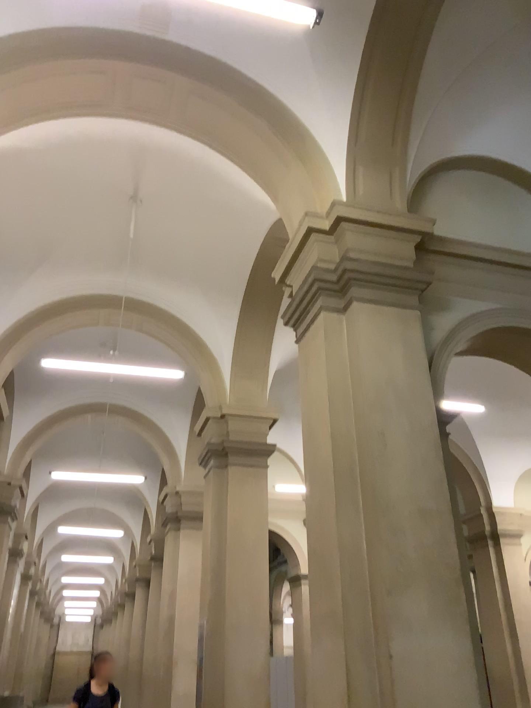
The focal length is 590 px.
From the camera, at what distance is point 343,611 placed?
3.55m

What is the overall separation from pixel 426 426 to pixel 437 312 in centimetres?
111

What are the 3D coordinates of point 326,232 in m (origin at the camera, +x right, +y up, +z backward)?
(0.47, 0.94, -4.62)

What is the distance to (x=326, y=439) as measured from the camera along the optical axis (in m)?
4.04

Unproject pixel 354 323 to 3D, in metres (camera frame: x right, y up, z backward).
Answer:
(0.62, 0.20, -4.22)

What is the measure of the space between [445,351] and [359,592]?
6.45ft

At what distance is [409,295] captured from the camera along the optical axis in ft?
14.7

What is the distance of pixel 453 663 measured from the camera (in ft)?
10.7

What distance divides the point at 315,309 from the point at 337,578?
193 cm

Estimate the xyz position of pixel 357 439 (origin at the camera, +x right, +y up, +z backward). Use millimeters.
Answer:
(593, -576, -3891)

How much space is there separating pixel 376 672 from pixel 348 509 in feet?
3.01

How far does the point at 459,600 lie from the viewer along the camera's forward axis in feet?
11.5

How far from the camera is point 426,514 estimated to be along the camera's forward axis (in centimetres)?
367

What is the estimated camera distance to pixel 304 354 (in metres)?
4.56

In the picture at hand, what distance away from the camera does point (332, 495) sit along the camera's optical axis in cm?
385

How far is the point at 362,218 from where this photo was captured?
15.2 ft
